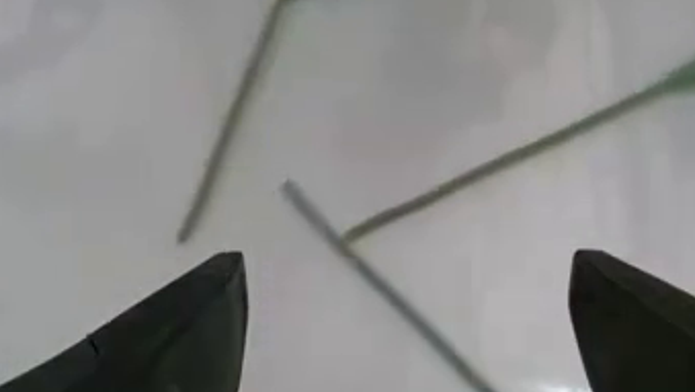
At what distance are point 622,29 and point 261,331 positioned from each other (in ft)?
0.824

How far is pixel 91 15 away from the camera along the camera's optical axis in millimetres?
393

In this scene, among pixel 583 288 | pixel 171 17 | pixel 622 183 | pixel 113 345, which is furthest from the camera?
pixel 171 17

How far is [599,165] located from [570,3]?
10.4cm

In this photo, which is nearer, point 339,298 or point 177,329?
point 177,329

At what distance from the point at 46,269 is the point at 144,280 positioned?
0.166 feet

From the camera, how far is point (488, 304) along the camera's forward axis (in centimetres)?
30.0

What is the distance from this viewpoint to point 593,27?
1.190ft

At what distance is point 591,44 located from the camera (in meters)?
0.358

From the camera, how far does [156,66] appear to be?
0.372 metres

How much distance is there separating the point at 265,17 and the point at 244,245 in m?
0.141

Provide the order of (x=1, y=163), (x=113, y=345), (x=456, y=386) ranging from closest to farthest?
(x=113, y=345)
(x=456, y=386)
(x=1, y=163)

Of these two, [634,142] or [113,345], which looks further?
[634,142]

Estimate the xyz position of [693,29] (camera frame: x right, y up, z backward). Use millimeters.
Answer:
(190, 91, -357)

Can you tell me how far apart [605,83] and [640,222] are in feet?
0.262

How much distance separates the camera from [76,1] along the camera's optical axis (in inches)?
15.70

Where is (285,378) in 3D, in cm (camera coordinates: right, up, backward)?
(-2.7, -7.9, -29.2)

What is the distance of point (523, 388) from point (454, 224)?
0.080 m

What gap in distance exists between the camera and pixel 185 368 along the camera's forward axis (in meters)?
0.076

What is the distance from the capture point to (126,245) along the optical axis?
326 mm

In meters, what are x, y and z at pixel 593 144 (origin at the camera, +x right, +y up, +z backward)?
(0.124, 0.026, -0.331)

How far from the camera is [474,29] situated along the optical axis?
0.368 metres
